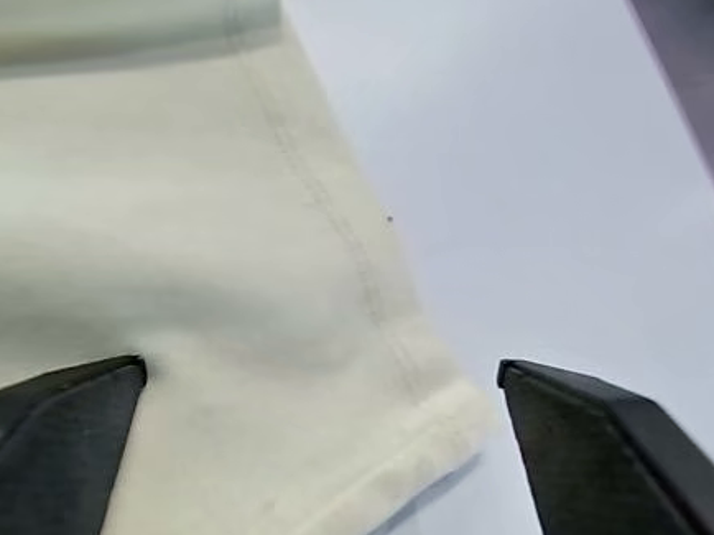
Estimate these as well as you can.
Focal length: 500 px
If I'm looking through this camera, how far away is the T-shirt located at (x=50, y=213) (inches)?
3.7 inches
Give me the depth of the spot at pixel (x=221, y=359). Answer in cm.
10.0 centimeters
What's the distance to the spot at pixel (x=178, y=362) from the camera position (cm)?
9.5 centimeters
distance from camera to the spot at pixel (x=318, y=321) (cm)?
11.3 centimeters
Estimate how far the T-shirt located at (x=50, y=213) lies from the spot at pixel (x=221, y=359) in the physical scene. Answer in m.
0.043 meters
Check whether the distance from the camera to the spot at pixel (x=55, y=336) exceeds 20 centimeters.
no
